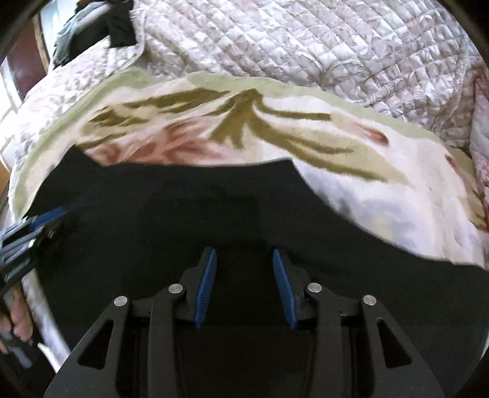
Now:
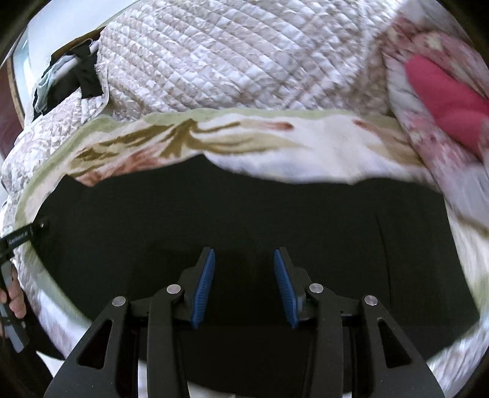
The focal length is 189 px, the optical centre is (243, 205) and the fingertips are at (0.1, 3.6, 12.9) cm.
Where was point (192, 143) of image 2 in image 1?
[259, 128]
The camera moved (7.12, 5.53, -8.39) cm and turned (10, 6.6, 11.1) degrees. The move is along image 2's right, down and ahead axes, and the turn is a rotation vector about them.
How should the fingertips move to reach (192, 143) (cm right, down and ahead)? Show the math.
Match in image 1: (259, 128)
Lens distortion: too large to triangulate
Estimated depth ≈ 32.4 cm
Right of the camera ≈ -9.3 cm
Down from the camera ≈ -11.4 cm
From the fingertips = (right, down, depth) − fingertips = (-9.3, -11.4, 32.4) − (0.1, 3.6, 12.9) = (-9.4, -15.0, 19.5) cm
Between the fingers? no
